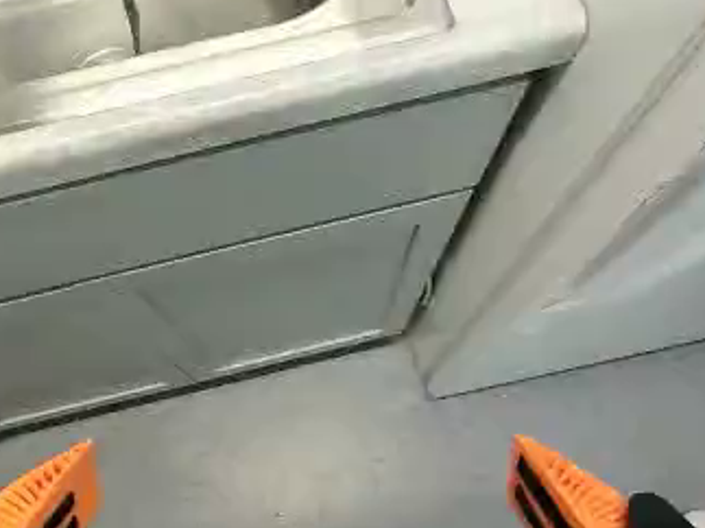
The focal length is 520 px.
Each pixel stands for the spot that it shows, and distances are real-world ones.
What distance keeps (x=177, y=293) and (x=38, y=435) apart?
0.750 meters

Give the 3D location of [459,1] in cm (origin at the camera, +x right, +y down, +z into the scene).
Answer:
(7.5, -18.9, 41.8)

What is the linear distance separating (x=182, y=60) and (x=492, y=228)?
0.408 metres

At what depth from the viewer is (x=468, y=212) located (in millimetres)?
720

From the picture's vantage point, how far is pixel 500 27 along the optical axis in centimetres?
41.1

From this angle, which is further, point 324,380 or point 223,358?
point 324,380

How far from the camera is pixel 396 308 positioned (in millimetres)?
976

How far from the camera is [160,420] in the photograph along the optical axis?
43.80 inches

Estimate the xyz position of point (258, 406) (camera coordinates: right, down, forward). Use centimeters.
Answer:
(-21.5, 32.6, 114.1)

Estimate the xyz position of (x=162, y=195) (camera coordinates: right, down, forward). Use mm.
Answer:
(-163, -57, 442)

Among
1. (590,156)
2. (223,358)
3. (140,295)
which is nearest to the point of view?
(590,156)

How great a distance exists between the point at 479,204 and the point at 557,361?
0.491 m

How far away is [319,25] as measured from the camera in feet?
1.343

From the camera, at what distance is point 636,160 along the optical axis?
1.308ft

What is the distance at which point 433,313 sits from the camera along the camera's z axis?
0.997 metres

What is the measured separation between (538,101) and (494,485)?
2.881 ft

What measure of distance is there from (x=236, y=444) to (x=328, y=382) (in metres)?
0.248

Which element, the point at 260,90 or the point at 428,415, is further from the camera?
the point at 428,415

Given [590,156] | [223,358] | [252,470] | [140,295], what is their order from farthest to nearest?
[252,470], [223,358], [140,295], [590,156]

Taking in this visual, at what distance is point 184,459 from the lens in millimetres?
1083

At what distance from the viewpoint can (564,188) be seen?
493 mm

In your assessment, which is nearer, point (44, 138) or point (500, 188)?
point (44, 138)

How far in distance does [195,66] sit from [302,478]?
0.925 metres
